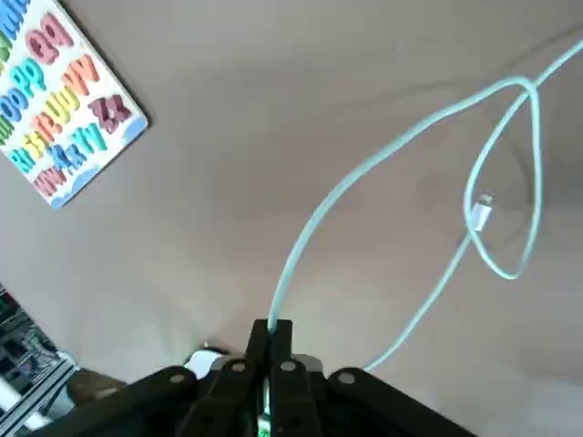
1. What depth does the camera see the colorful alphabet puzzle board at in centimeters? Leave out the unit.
42.1
